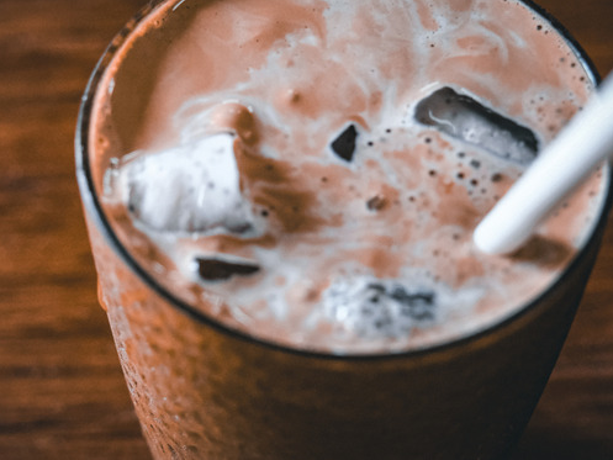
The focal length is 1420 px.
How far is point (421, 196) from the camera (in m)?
0.22
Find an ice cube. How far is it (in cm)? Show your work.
Position in the image: (185, 189)
Opposite edges: (105, 183), (244, 196)
Apparent span = √((244 - 105)² + (196 - 183)²) = 140 px
Actual span ≈ 2.1 cm
Depth = focal length · actual span / apparent span = 1420 · 2.1 / 140 = 21.3 cm
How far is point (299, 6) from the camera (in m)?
0.24
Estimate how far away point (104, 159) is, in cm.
21.5
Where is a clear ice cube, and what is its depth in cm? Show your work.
Position in the image: (476, 125)
Opposite edges: (419, 100), (537, 152)
Apparent span = √((537 - 419)² + (152 - 100)²) = 129 px
Actual span ≈ 2.0 cm
Depth = focal length · actual span / apparent span = 1420 · 2.0 / 129 = 22.0 cm
